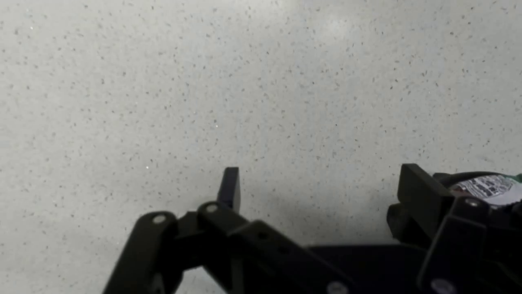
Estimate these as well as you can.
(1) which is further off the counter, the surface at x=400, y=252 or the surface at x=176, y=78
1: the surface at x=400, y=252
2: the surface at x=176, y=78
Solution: 1
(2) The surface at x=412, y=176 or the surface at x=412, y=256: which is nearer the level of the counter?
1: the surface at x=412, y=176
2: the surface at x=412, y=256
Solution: 1
